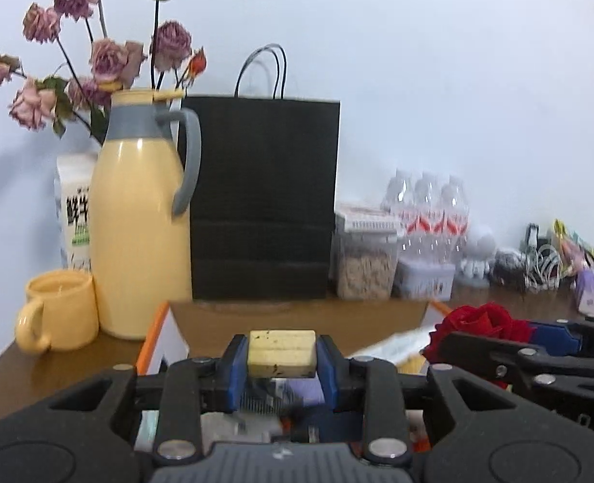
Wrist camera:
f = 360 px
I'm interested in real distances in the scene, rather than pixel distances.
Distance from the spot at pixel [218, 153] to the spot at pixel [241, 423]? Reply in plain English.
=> Approximately 16 in.
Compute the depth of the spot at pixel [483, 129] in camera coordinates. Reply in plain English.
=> It's about 28 in away.
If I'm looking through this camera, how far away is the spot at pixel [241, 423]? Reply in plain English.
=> Looks like 9 in.
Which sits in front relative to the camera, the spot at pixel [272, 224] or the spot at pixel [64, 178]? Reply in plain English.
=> The closer one is the spot at pixel [64, 178].
